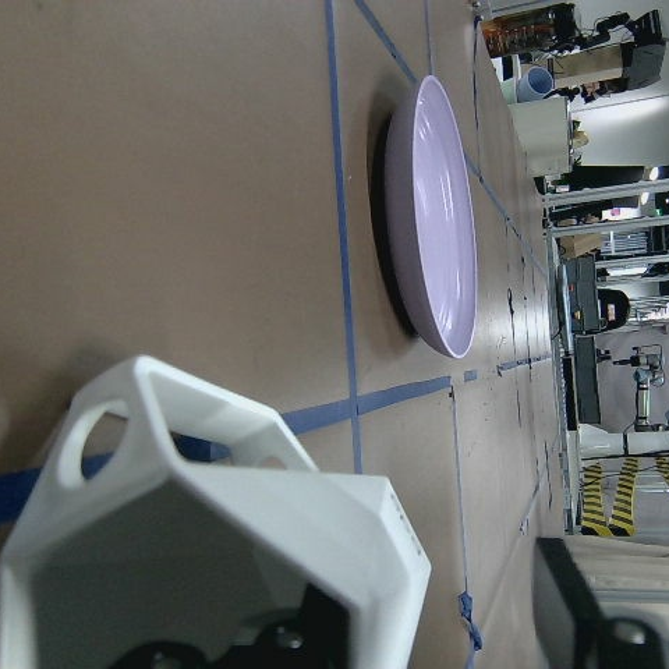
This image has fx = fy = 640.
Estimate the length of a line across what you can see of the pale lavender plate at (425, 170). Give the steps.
True span ≈ 17.0 cm
Edges: (416, 85), (443, 353)
Span in pixels = sqrt((443 - 416)^2 + (353 - 85)^2) = 269 px
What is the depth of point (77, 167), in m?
0.16
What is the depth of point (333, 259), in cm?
31.7
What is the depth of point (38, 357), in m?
0.14
